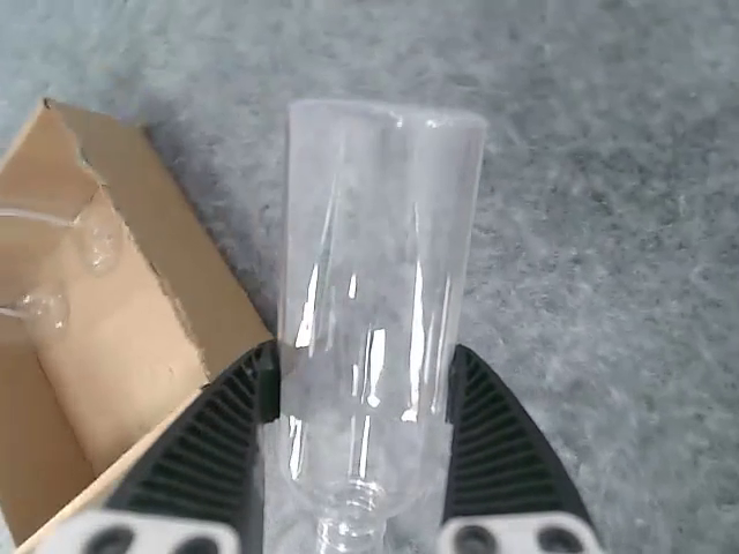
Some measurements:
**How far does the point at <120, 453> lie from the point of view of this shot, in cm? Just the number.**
28.5

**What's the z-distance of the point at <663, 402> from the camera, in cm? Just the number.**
17.2

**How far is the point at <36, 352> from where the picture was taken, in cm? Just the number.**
31.6

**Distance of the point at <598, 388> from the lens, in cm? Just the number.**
18.1

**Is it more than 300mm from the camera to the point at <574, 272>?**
no

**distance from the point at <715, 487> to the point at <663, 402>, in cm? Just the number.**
3.0

